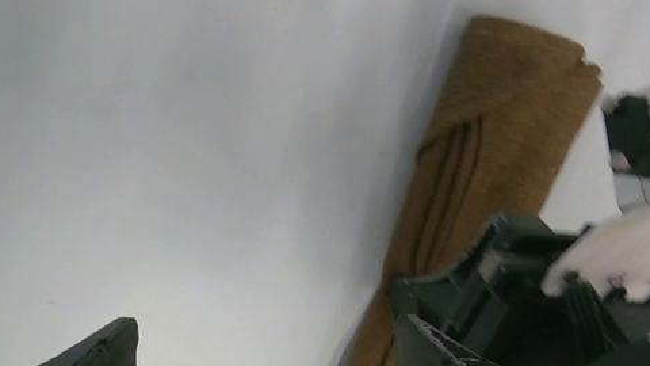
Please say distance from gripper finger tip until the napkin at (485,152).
About 19.3 cm
